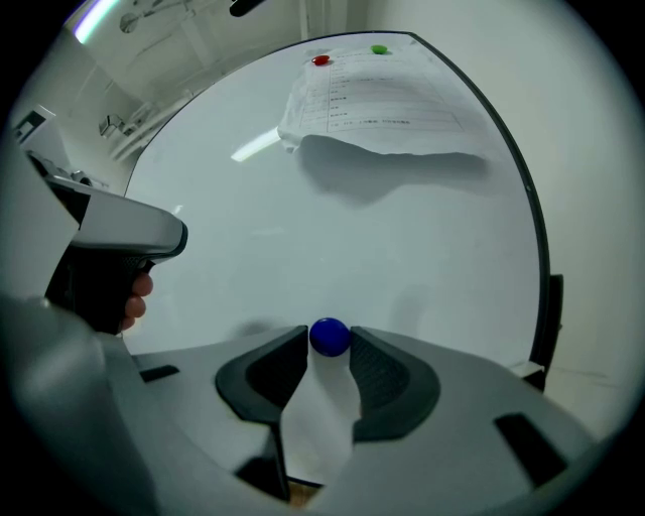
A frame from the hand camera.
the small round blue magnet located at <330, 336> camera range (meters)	0.11
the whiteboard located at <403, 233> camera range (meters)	0.10
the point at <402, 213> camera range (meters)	0.10
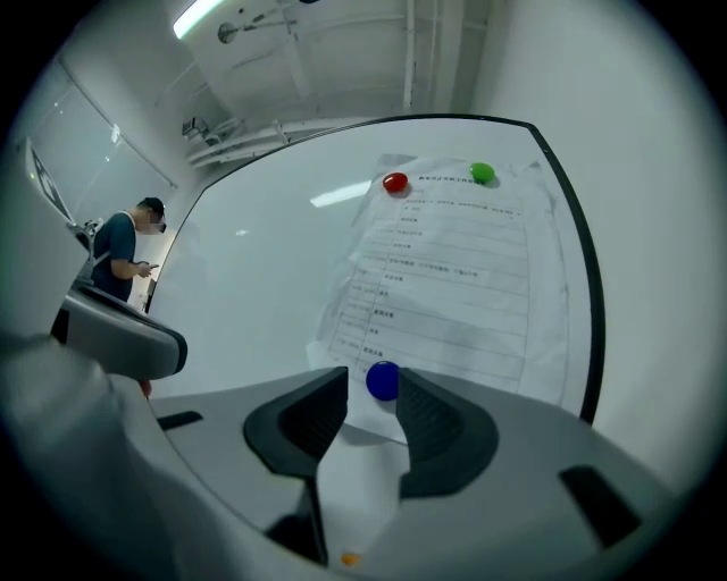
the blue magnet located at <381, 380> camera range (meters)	0.11
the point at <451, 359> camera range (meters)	0.11
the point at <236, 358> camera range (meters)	0.17
